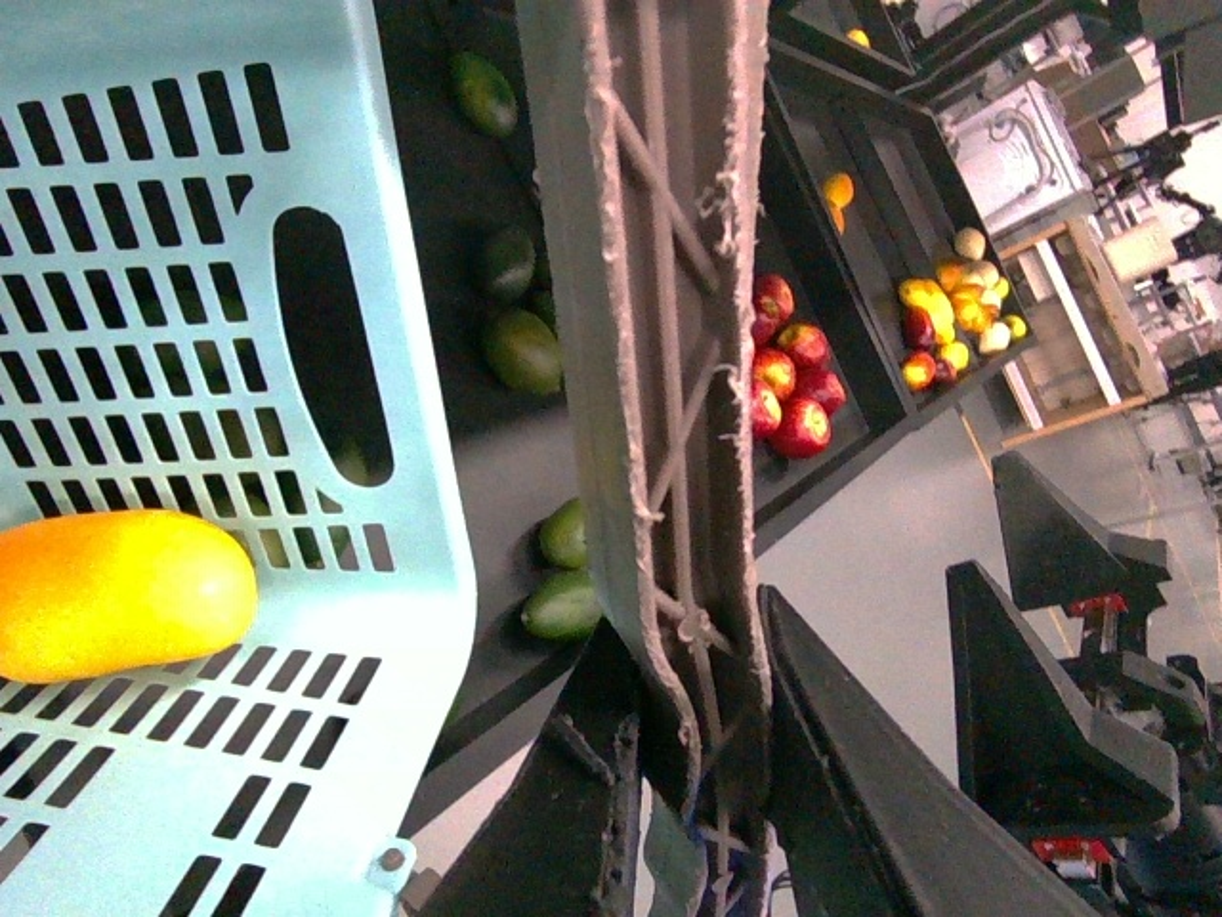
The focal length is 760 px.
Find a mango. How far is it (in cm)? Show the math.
Position in the image: (117, 595)
Edge pixels: (119, 510), (132, 668)
Apparent size = sqrt((132 - 119)**2 + (668 - 510)**2) = 159 px
Actual size ~ 5.4 cm
Depth = focal length * actual size / apparent size = 760 * 5.4 / 159 = 25.8 cm
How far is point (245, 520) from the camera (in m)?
0.285
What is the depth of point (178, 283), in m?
0.247
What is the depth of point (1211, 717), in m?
0.240
